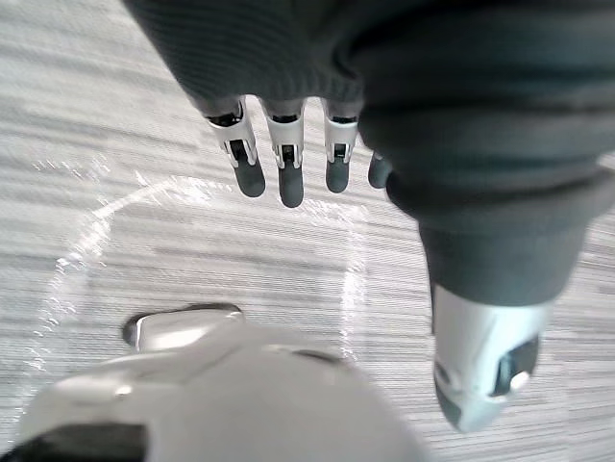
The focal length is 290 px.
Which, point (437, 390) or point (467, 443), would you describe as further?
point (467, 443)

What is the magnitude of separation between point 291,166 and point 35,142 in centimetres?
52.4

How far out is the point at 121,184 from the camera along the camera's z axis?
48.0 centimetres

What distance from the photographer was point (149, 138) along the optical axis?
0.499 m

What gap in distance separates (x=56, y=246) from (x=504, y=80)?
58.7 centimetres

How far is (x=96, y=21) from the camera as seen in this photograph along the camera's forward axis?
50.0 cm

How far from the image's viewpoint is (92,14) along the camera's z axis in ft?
1.639

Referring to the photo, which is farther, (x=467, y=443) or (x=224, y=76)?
(x=467, y=443)

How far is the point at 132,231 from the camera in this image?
474 mm

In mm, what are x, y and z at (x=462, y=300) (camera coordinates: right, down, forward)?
(31, 13, 60)

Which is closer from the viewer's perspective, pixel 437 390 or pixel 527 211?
pixel 527 211

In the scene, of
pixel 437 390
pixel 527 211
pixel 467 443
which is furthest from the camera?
pixel 467 443

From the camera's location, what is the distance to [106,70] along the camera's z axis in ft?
1.621

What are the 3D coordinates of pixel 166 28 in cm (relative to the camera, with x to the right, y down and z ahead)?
(-3.3, -4.7, 6.4)

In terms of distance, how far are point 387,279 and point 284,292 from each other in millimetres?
221

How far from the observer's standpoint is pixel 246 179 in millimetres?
167

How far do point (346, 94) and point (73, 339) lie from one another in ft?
1.802

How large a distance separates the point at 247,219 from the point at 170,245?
13.5 cm

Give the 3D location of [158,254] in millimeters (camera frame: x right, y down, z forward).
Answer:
(-260, 24, 480)

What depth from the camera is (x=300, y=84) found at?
7.9 centimetres

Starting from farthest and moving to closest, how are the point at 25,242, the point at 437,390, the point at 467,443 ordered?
1. the point at 467,443
2. the point at 25,242
3. the point at 437,390

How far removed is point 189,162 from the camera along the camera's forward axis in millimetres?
513

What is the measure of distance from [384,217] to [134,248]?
0.475 meters
